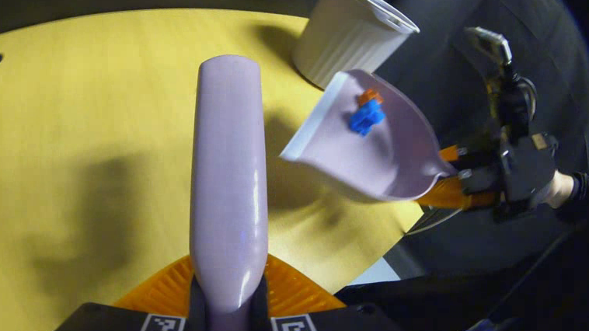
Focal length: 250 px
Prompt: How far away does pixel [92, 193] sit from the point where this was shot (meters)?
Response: 0.165 m

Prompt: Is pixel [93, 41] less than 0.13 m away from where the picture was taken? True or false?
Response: false

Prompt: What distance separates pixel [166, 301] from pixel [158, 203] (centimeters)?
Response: 13.8 cm

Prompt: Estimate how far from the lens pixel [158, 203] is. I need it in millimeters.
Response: 197 mm

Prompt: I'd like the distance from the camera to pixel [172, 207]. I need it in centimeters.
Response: 20.2 cm

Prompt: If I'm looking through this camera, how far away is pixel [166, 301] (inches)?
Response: 3.2 in

